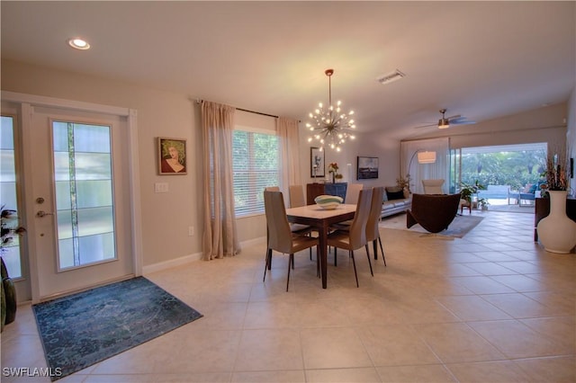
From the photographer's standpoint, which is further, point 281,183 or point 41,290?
point 281,183

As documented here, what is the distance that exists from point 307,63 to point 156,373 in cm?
323

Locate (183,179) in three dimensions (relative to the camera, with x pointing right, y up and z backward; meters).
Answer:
(-1.47, 0.17, -3.69)

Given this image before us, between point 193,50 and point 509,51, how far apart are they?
3910mm

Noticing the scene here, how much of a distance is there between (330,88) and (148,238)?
11.0 feet

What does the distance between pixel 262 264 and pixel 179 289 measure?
1.15 m

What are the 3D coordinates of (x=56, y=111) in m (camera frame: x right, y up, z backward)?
(-2.43, 0.83, -2.76)

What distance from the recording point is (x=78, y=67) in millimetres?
2713

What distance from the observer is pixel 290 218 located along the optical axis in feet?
10.6

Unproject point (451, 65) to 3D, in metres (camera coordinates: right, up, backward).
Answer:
(2.25, 1.74, -3.63)

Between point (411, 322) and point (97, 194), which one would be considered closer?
point (411, 322)

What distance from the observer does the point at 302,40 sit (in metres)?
2.62

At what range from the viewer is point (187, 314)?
2389mm

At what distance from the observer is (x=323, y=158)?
612 centimetres

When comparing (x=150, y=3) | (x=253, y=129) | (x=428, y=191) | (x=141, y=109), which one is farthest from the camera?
(x=428, y=191)

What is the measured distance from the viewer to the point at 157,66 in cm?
284

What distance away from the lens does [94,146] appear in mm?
3029

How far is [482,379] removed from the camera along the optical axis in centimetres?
157

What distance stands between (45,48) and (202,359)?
293 cm

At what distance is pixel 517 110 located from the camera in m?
6.87

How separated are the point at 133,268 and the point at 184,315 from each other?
1.38 meters

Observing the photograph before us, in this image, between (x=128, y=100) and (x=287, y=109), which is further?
(x=287, y=109)

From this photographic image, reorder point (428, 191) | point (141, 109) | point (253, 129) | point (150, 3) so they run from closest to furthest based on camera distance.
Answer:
1. point (150, 3)
2. point (141, 109)
3. point (253, 129)
4. point (428, 191)
